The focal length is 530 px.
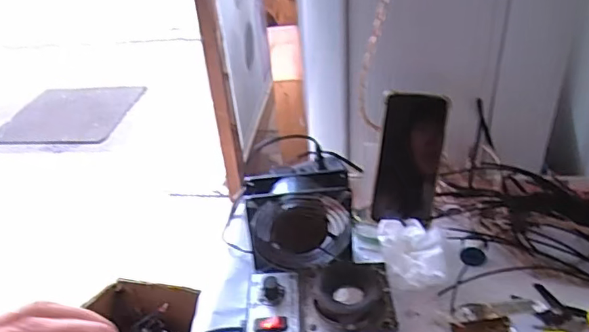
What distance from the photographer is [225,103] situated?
1.375m

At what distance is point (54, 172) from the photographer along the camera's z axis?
1.744 m

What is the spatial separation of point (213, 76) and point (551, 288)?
0.957 m

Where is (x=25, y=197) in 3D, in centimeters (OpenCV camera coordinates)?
(-85.2, 10.1, 166.8)

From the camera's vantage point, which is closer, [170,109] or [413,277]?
[413,277]

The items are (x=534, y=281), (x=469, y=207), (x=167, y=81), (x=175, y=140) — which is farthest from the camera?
(x=167, y=81)

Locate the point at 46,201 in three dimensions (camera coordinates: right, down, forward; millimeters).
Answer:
(-777, 112, 1650)

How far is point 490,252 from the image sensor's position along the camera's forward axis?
61.0 cm

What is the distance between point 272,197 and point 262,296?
4.33 inches

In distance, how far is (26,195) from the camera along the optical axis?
1.678 meters

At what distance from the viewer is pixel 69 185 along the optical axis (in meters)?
1.687

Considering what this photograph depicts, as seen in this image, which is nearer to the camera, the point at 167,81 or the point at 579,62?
the point at 579,62

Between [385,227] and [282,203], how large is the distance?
124mm

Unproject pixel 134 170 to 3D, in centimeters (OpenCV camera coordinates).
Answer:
(-51.4, 1.6, 169.3)

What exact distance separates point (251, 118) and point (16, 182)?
2.642ft

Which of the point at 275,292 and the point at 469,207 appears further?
the point at 469,207

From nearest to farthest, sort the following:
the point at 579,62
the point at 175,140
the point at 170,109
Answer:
the point at 579,62, the point at 175,140, the point at 170,109

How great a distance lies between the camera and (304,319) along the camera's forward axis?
52.1 cm

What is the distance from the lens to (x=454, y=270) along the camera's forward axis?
1.876 ft

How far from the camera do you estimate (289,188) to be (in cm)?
60.9

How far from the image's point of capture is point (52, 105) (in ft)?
6.862

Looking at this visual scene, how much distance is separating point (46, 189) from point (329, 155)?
4.128ft

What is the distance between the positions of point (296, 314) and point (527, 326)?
0.234 m
